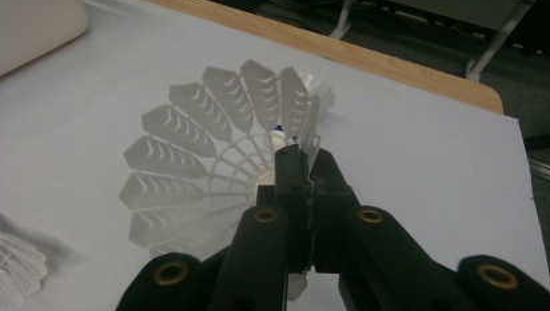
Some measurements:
Tell which is farther away: the surface at 301,224 or the surface at 453,144.
Answer:
the surface at 453,144
Say how far the surface at 519,194 is from the surface at 351,24. Report lengths in millimetres.
Answer:
approximately 1741 millimetres
How far does the camera sit from the surface at 351,24 in millimetres?
Answer:
approximately 1794 millimetres
Check whether the distance from the camera to the surface at 519,194 is below 700 millimetres.
Answer:
yes
What's the camera depth reading for the surface at 438,64 in millimetres?
Answer:
approximately 1603 millimetres
Let me know the depth of the surface at 449,191. Report lengths in millimetres.
Answer:
approximately 285 millimetres
At what distance from the camera does the surface at 262,11 appear in millimetres?
Answer:
approximately 1804 millimetres
How far does the surface at 301,224 sit from the surface at 453,144 in millimetres?
Answer:
approximately 312 millimetres
